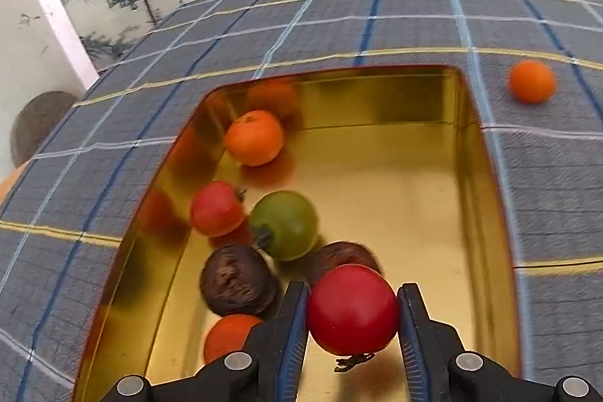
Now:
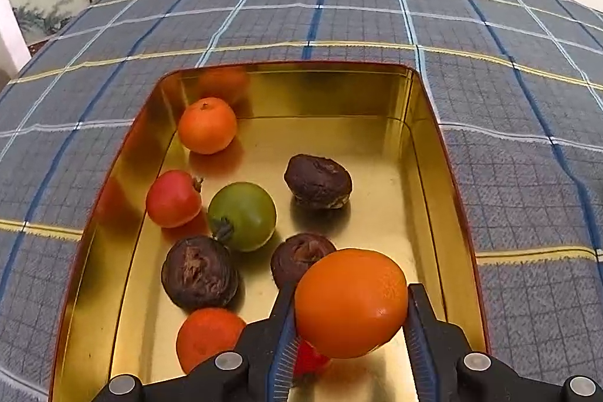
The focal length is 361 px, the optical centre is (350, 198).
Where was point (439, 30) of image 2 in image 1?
[493, 32]
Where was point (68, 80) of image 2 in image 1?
[129, 101]
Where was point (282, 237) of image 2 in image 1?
[322, 245]
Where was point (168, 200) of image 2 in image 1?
[210, 210]
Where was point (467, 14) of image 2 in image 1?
[523, 14]
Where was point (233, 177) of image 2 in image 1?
[279, 187]
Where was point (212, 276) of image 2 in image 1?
[245, 283]
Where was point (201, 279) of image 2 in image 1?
[234, 285]
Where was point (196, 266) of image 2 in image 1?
[228, 273]
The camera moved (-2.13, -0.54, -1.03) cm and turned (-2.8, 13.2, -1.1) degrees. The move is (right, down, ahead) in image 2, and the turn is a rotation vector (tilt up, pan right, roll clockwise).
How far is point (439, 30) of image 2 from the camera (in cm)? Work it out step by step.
In image 1: (493, 32)
Lens distortion: too large to triangulate
Depth ≈ 36.6 cm
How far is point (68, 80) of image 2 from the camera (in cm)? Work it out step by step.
In image 1: (129, 101)
Lens distortion: too large to triangulate
Depth ≈ 30.2 cm
